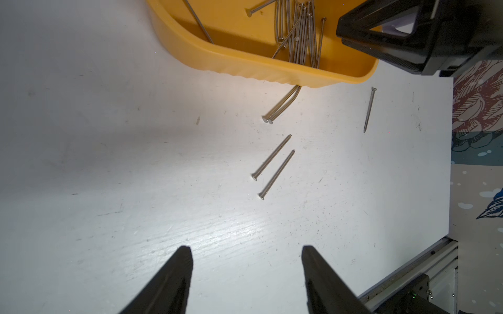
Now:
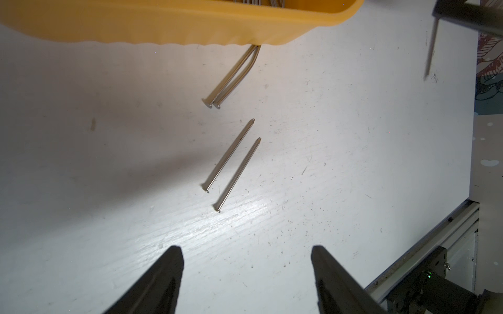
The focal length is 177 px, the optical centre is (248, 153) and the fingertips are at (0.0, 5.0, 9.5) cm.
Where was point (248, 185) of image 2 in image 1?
[282, 183]
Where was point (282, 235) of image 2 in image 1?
[300, 229]
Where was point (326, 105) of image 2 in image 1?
[340, 134]
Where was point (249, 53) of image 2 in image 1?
[293, 90]
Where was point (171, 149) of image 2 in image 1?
[238, 146]
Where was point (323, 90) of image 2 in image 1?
[338, 123]
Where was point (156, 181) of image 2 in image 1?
[225, 166]
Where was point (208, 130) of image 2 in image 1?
[262, 137]
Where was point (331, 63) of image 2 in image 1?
[345, 105]
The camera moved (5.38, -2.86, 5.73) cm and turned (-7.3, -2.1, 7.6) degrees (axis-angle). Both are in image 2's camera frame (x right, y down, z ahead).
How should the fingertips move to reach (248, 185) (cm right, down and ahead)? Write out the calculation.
Same point in image 1: (282, 183)
Lens distortion: small
Corrected for the turn = (282, 183) rotated by (7.3, 2.1, -7.6) degrees = (291, 155)
Disparity in x = 291 − 248 = 43 px
Pixels from centre = 291 − 248 = 43 px
Depth = (focal length × move right − pixels from centre × move ahead) / disparity = (177 × 5.38 − 43 × 5.73) / 43 = (952.26 − 246.39) / 43 = 705.87 / 43 = 16.4 cm
Right of the camera ≈ -0.1 cm
Down from the camera ≈ 2.8 cm
From the fingertips = (right, down, depth) − fingertips = (-0.1, 2.8, 16.4) − (0.0, 5.0, 9.5) = (-0.1, -2.2, 6.9) cm
Is that point where the fingertips would close? no
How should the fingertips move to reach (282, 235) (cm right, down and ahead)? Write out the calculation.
Same point in image 1: (300, 229)
Lens distortion: small
Corrected for the turn = (300, 229) rotated by (7.3, 2.1, -7.6) degrees = (313, 197)
Disparity in y = 197 − 235 = -38 px
Pixels from centre = 197 − 153 = 44 px
Depth = (focal length × move down − pixels from centre × move ahead) / disparity = (177 × (-2.86) − 44 × 5.73) / (-38) = (-506.22 − 252.12) / (-38) = -758.34 / (-38) = 20.0 cm
Right of the camera ≈ 3.7 cm
Down from the camera ≈ 8.7 cm
From the fingertips = (right, down, depth) − fingertips = (3.7, 8.7, 20.0) − (0.0, 5.0, 9.5) = (3.7, 3.7, 10.5) cm
Is that point where the fingertips would close? no
